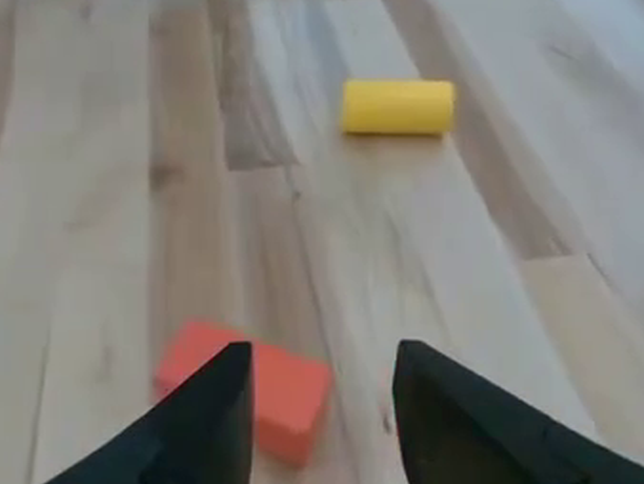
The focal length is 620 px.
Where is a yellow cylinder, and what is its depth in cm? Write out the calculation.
Position in the image: (393, 107)
Edges: (342, 107), (452, 107)
Span in the image = 452 - 342 = 110 px
True span ≈ 6.1 cm
Distance from the camera = focal length · true span / span in the image = 620 · 6.1 / 110 = 34.4 cm
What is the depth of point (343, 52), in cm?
42.2
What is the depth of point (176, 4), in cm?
46.9
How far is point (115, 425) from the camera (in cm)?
24.7
